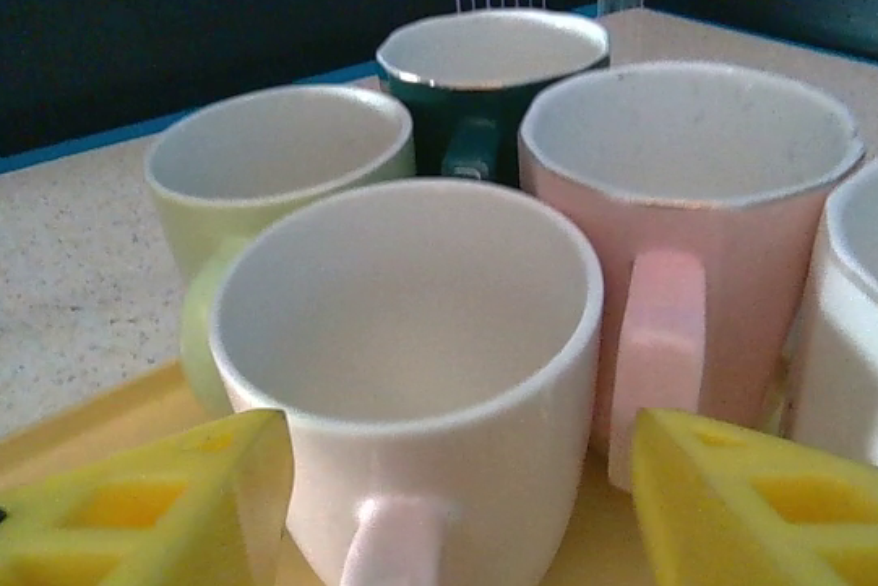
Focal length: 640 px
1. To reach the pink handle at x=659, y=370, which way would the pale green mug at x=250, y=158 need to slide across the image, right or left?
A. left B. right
B.
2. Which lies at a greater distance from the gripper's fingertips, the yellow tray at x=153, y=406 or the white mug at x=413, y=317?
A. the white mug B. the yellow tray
B.
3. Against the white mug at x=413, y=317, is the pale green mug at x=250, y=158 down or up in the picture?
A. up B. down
A.
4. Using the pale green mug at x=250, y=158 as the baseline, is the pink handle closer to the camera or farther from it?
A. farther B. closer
B.
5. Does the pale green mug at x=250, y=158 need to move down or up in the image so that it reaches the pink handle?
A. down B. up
A.
